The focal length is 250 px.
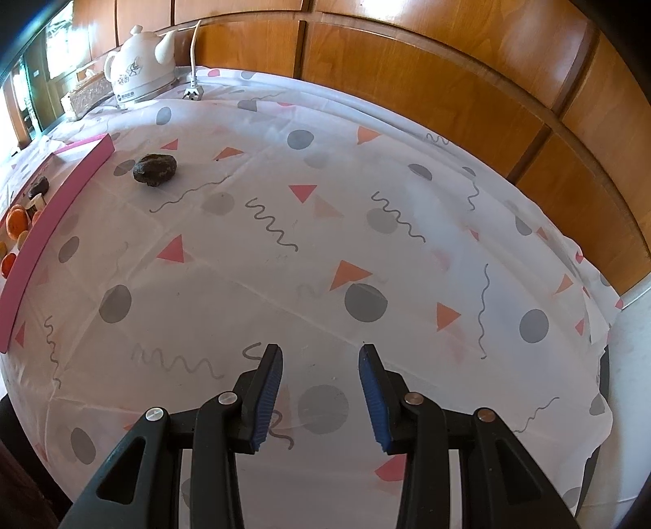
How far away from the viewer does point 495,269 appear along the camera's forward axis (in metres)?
0.183

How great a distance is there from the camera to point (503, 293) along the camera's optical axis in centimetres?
17.8

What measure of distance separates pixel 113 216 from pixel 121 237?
1.40 inches

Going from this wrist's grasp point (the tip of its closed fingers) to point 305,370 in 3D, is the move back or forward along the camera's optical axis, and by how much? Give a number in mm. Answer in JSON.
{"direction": "forward", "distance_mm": 19}

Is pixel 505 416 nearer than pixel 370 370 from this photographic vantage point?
No

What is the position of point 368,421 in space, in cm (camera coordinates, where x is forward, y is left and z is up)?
(13.7, -3.1, -8.6)

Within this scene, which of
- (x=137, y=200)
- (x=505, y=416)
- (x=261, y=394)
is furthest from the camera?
(x=137, y=200)

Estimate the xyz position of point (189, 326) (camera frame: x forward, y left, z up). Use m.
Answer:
(0.148, 0.086, -0.028)

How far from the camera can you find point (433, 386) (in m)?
0.153

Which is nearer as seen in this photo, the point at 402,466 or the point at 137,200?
the point at 402,466

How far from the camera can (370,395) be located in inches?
3.60

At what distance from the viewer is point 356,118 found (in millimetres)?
281

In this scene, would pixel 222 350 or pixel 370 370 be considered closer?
pixel 370 370

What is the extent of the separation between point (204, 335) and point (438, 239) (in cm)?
21.3

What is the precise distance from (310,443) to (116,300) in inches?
6.68

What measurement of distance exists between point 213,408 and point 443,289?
19.0 centimetres

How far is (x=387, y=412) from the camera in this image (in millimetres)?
71

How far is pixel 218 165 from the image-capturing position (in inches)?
8.90

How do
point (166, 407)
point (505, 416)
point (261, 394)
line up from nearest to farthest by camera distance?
point (261, 394) < point (166, 407) < point (505, 416)

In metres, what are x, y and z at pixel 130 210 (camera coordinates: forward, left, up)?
(0.181, 0.181, 0.070)

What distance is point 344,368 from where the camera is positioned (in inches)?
6.00

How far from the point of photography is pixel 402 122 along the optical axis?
29.3 cm

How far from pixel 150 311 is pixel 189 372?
0.054m

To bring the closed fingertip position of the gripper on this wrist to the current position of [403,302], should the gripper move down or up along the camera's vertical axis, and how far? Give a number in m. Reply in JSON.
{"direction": "up", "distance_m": 0.022}

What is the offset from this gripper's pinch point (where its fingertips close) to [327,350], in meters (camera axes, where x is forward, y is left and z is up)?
(0.027, -0.004, -0.006)

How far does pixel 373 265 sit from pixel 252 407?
14.8 cm

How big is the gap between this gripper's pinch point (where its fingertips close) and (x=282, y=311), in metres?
0.048
